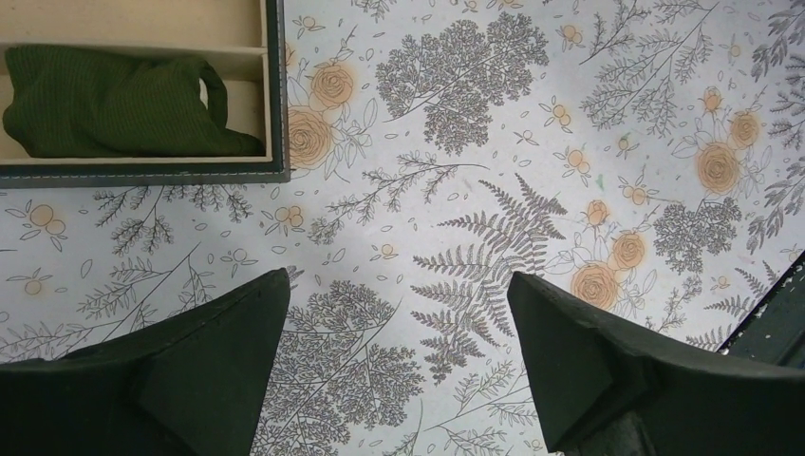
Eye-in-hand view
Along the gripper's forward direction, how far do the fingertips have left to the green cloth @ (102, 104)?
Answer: approx. 8.9 centimetres
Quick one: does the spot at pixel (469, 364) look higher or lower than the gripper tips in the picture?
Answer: lower
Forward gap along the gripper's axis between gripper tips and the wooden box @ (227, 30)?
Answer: approx. 17.8 centimetres
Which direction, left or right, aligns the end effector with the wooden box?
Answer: left
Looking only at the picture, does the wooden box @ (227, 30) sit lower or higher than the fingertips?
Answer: higher
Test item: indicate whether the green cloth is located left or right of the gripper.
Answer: left
